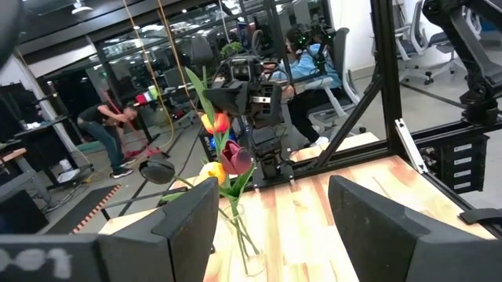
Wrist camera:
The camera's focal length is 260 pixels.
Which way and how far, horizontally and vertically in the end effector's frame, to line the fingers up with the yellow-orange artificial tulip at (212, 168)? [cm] left 6.1 centimeters, down 8.1 centimeters
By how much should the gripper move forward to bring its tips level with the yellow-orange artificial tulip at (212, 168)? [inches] 7.4 inches
